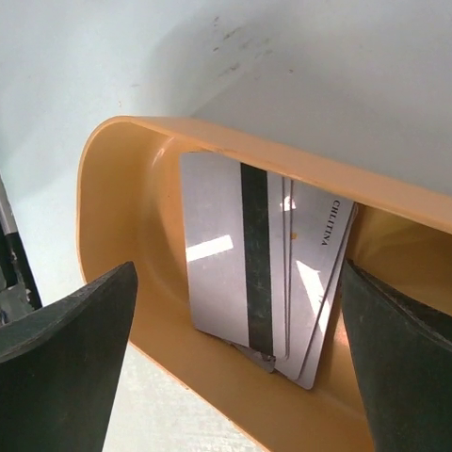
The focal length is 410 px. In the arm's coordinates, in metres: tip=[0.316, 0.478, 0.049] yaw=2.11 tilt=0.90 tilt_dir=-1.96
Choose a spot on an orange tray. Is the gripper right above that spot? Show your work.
Orange tray: at (433, 244)
Going straight down, the gripper lands at: (268, 259)
Gap right in the image ≈ 0.060 m
Gap up in the image ≈ 0.014 m
Image right, in the arm's axes = (cos(yaw), sin(yaw)) = (cos(2.11), sin(2.11)) = (-0.513, 0.858)
Image up, in the arm's axes = (-sin(yaw), cos(yaw)) = (-0.858, -0.513)
Move = gap right × image right + gap up × image up = 0.060 × (-0.513, 0.858) + 0.014 × (-0.858, -0.513) = (-0.043, 0.044) m
New position = tip + move = (0.316, 0.478) + (-0.043, 0.044) = (0.273, 0.522) m
Length of the move = √((-0.043)² + 0.044²) = 0.062 m
Lined up (within 0.02 m)? 0.062 ≥ 0.02, so no
